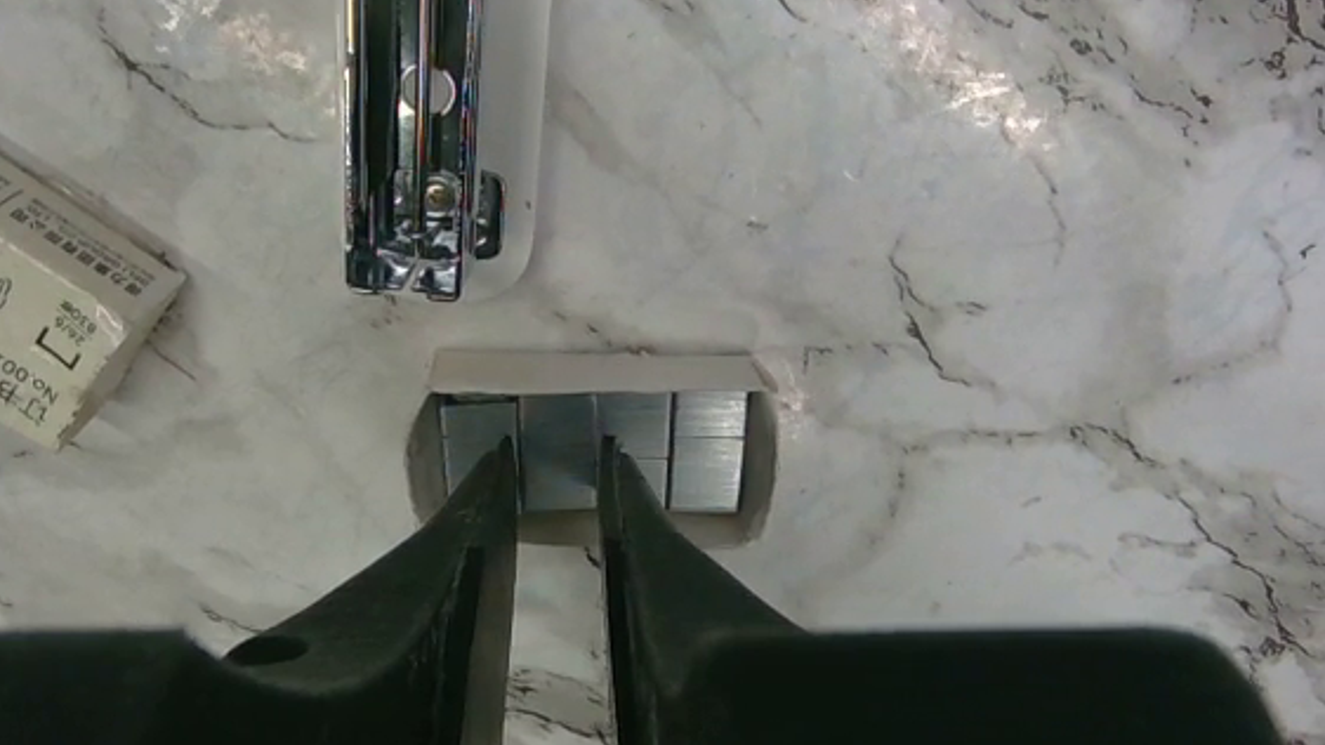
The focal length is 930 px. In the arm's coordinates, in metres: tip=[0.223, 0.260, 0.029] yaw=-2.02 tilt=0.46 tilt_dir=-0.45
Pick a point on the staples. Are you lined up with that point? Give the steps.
Staples: pixel (708, 446)
Where the gripper would land: (559, 449)
Gap right in the picture ≈ 0.025 m
Gap up in the picture ≈ -0.002 m
Picture right, in the arm's axes = (cos(yaw), sin(yaw)) = (cos(-2.02), sin(-2.02)) = (-0.434, -0.901)
Picture up, in the arm's axes = (-sin(yaw), cos(yaw)) = (0.901, -0.434)
Move = gap right * picture right + gap up * picture up = 0.025 * (-0.434, -0.901) + (-0.002) * (0.901, -0.434) = (-0.013, -0.022) m
New position = tip + move = (0.223, 0.260) + (-0.013, -0.022) = (0.210, 0.238) m
Length of the move = sqrt((-0.013)^2 + (-0.022)^2) = 0.026 m
Lined up (within 0.02 m)? 0.026 >= 0.02, so no
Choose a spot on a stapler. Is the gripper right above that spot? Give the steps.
Stapler: pixel (418, 38)
Where the gripper would land: (559, 449)
Gap right in the picture ≈ -0.015 m
Gap up in the picture ≈ 0.067 m
Picture right, in the arm's axes = (cos(yaw), sin(yaw)) = (cos(-2.02), sin(-2.02)) = (-0.434, -0.901)
Picture up, in the arm's axes = (-sin(yaw), cos(yaw)) = (0.901, -0.434)
Move = gap right * picture right + gap up * picture up = -0.015 * (-0.434, -0.901) + 0.067 * (0.901, -0.434) = (0.067, -0.016) m
New position = tip + move = (0.223, 0.260) + (0.067, -0.016) = (0.290, 0.244) m
Length of the move = sqrt(0.067^2 + (-0.016)^2) = 0.069 m
Lined up (within 0.02 m)? 0.069 >= 0.02, so no
